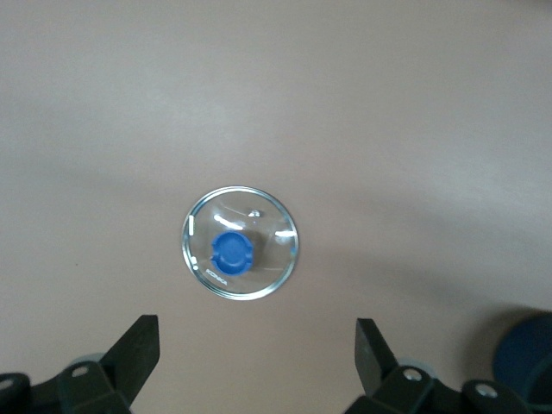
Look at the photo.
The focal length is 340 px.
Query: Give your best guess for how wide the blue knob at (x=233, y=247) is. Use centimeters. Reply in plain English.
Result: About 5.3 centimetres, judging by the image.
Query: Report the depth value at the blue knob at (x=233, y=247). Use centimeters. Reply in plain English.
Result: The camera is 45.1 centimetres from the blue knob at (x=233, y=247).
